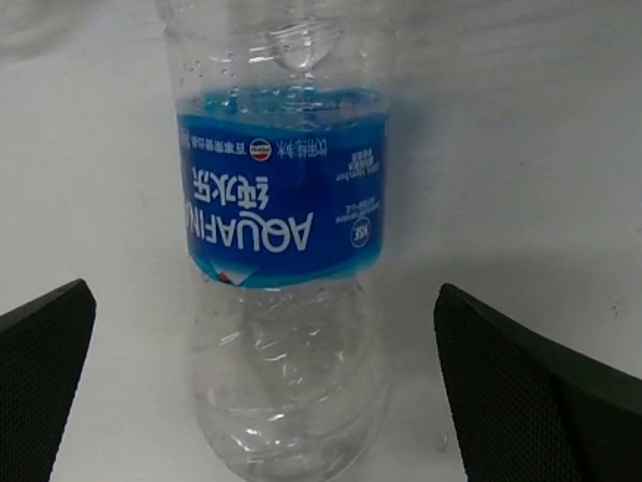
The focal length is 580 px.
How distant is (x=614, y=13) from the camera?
0.164 m

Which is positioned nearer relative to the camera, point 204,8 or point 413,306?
point 204,8

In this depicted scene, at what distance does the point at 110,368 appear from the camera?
235mm

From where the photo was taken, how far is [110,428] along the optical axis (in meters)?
0.247

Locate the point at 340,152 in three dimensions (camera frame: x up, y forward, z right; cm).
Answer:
(2.1, 13.3, 0.4)

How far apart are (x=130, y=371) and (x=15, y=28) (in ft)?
0.449

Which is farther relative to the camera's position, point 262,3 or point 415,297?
point 415,297

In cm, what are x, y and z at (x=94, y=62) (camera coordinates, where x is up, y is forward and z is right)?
(6.1, 19.0, -7.7)

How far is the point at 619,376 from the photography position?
0.093m

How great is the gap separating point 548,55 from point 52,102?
0.537 feet

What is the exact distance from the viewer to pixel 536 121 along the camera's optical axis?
0.580 ft

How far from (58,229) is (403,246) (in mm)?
130

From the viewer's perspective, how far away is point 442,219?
192 millimetres

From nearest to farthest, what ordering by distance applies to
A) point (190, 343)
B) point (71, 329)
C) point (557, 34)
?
point (71, 329)
point (557, 34)
point (190, 343)

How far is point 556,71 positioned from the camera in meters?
0.171

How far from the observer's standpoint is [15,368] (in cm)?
10.5

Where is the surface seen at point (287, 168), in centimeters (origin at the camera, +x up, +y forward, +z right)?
(1.6, 13.0, -0.8)

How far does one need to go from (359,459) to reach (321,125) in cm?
15.3

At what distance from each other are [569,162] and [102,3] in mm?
157

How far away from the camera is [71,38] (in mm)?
188

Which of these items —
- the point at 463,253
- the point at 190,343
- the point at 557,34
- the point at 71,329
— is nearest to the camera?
the point at 71,329

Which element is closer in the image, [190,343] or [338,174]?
[338,174]

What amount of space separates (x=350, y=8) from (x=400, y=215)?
0.067 metres
